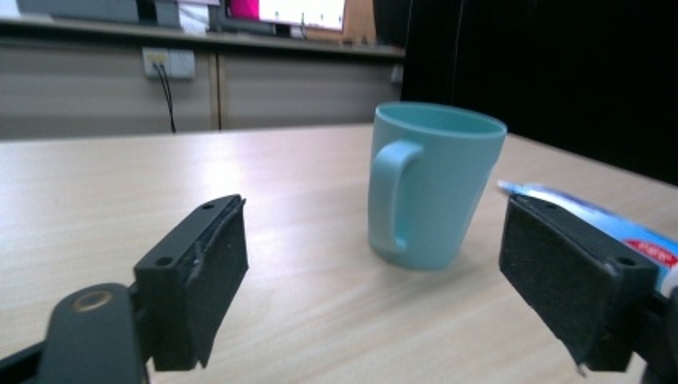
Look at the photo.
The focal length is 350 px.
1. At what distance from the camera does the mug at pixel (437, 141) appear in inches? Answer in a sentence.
The mug at pixel (437, 141) sits about 7.7 in away.
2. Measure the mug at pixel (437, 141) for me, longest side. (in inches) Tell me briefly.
around 4.9 in
